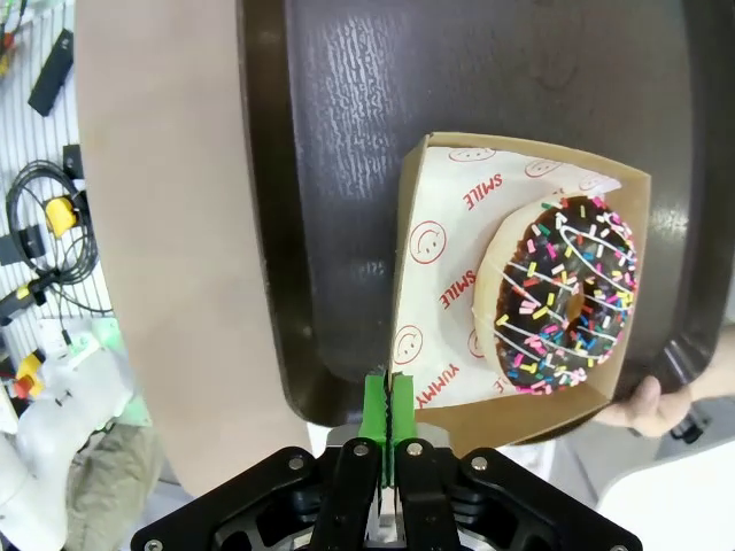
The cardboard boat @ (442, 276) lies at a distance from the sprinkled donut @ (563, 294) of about 5.3 cm.
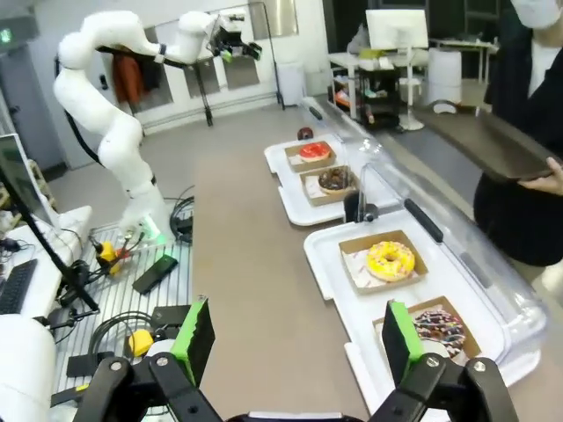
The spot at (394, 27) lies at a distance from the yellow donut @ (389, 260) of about 307.2 cm.
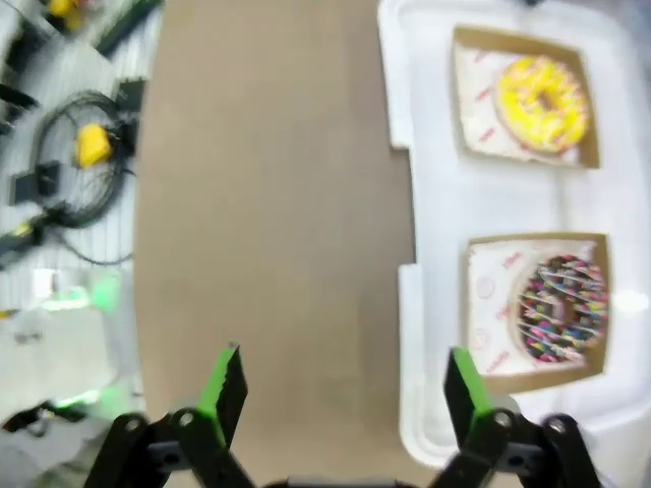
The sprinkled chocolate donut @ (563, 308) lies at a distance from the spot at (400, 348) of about 14.6 cm.
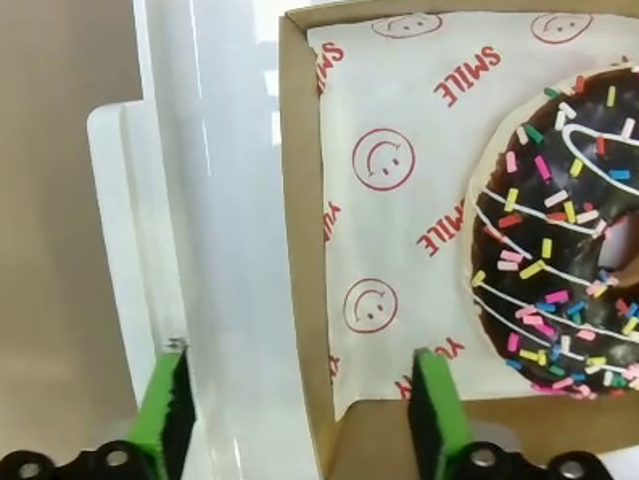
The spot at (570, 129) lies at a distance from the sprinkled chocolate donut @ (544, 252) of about 3.0 cm.
